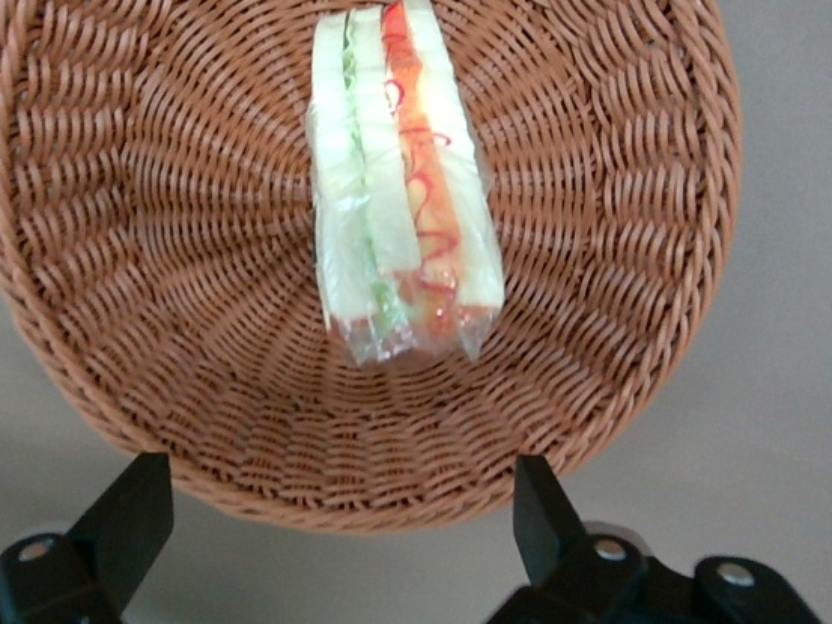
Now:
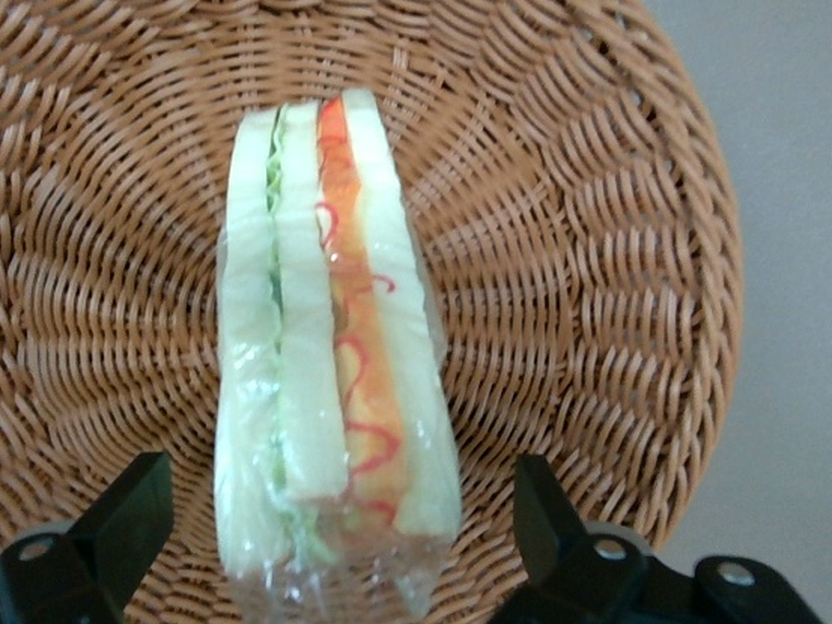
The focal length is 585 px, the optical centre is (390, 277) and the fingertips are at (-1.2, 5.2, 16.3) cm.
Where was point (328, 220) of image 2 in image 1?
[396, 94]
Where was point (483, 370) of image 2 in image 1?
[518, 242]
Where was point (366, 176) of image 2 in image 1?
[426, 60]
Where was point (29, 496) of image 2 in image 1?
[143, 342]
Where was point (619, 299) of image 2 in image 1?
[636, 178]
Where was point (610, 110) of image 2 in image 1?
[631, 6]
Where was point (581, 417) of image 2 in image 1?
[601, 283]
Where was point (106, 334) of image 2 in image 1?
[203, 208]
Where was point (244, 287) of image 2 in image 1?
[333, 140]
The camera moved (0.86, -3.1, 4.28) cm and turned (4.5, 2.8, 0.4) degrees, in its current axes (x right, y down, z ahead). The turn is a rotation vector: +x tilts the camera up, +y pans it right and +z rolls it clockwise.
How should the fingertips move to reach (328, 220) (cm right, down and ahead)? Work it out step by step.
In image 1: (396, 94)
Lens distortion: small
With the camera's turn undone = (396, 94) rotated by (-4.5, -2.8, -0.4) degrees = (366, 143)
Shift in y = 143 - 220 = -77 px
Pixels from centre = 143 - 277 = -134 px
Depth = (focal length * move down - pixels from centre * move ahead) / shift = (585 * (-3.1) - (-134) * 4.28) / (-77) = (-1813.5 - (-573.52)) / (-77) = -1239.98 / (-77) = 16.1 cm
Right of the camera = (x - centre x) * depth / focal length = (328 - 390) * 16.1 / 585 = -1.7 cm
Down from the camera = (y - centre y) * depth / focal length = (220 - 277) * 16.1 / 585 = -1.6 cm
Offset = (right, down, depth) - fingertips = (-1.7, -1.6, 16.1) - (-1.2, 5.2, 16.3) = (-0.5, -6.8, -0.2) cm
Between the fingers? no
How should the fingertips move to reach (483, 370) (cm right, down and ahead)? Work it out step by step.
In image 1: (518, 242)
Lens distortion: small
With the camera's turn undone = (518, 242) rotated by (-4.5, -2.8, -0.4) degrees = (488, 287)
Shift in y = 287 - 370 = -83 px
Pixels from centre = 287 - 277 = 10 px
Depth = (focal length * move down - pixels from centre * move ahead) / shift = (585 * (-3.1) - 10 * 4.28) / (-83) = (-1813.5 - 42.8) / (-83) = -1856.3 / (-83) = 22.4 cm
Right of the camera = (x - centre x) * depth / focal length = (483 - 390) * 22.4 / 585 = 3.6 cm
Down from the camera = (y - centre y) * depth / focal length = (370 - 277) * 22.4 / 585 = 3.6 cm
Offset = (right, down, depth) - fingertips = (3.6, 3.6, 22.4) - (-1.2, 5.2, 16.3) = (4.8, -1.6, 6.1) cm
Between the fingers? no
